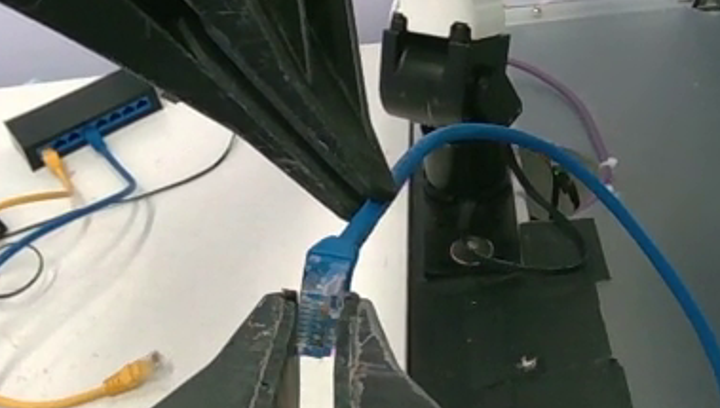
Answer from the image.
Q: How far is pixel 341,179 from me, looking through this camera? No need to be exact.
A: ~226 mm.
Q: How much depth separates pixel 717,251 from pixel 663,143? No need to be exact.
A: ~97 mm.
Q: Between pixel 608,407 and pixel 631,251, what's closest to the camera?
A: Pixel 608,407.
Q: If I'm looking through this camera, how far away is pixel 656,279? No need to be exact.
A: ~558 mm.
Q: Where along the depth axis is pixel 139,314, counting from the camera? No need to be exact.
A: ~607 mm.
